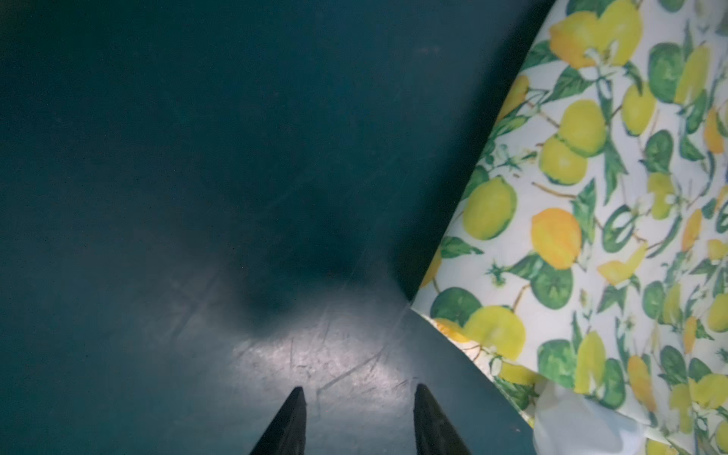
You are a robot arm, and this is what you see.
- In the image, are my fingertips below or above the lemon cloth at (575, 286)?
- below
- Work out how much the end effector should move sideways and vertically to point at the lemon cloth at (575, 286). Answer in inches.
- right 3.7in / up 0.9in
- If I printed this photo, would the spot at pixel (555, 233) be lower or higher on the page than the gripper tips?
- higher
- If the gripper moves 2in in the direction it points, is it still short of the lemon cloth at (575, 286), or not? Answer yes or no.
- no
